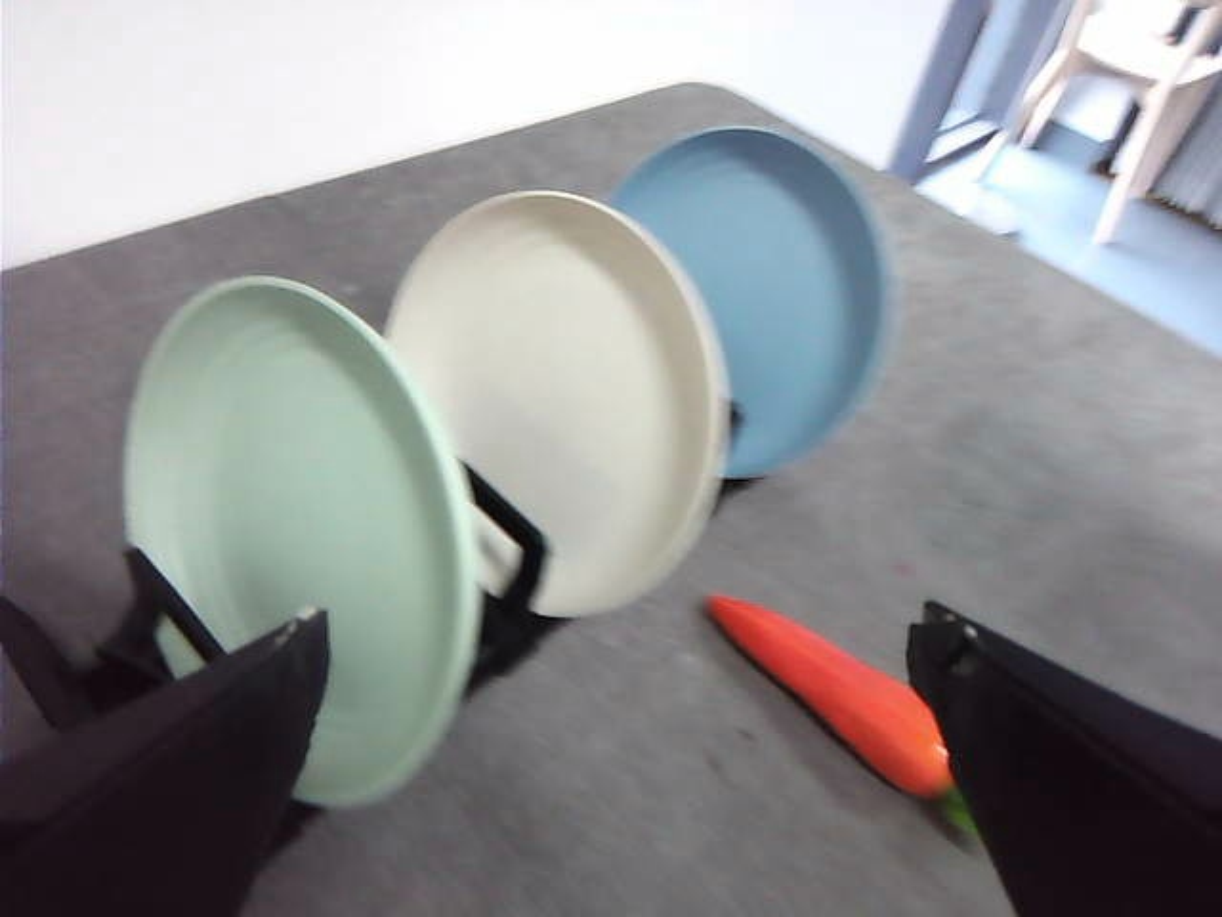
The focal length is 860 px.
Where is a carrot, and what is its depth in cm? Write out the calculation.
Location: (867, 705)
Opposite edges: (813, 712), (859, 661)
Apparent span = sqrt((859 - 813)^2 + (712 - 661)^2) = 69 px
Real span ≈ 3.5 cm
Distance from the camera = focal length * real span / apparent span = 860 * 3.5 / 69 = 43.6 cm
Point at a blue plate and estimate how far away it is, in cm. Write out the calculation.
Location: (770, 230)
Opposite edges: (710, 130), (833, 428)
Apparent span = sqrt((833 - 710)^2 + (428 - 130)^2) = 322 px
Real span ≈ 18.8 cm
Distance from the camera = focal length * real span / apparent span = 860 * 18.8 / 322 = 50.2 cm
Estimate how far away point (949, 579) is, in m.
0.535
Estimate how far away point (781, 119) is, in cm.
96.6
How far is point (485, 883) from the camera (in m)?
0.368
